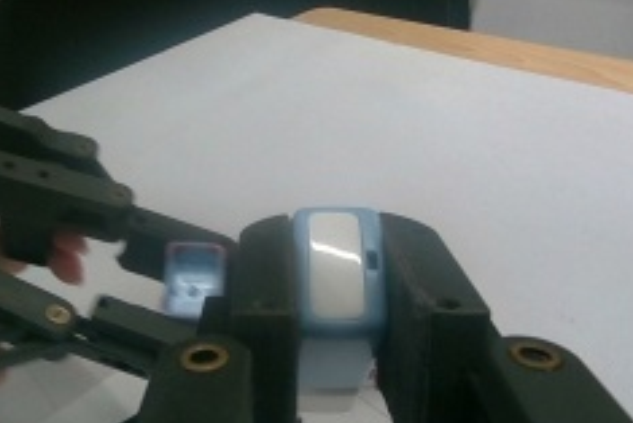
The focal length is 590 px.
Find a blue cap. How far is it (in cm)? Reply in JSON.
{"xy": [192, 273], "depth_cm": 17.3}
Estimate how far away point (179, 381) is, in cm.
6.5
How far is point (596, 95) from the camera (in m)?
0.392
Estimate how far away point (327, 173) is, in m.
0.363
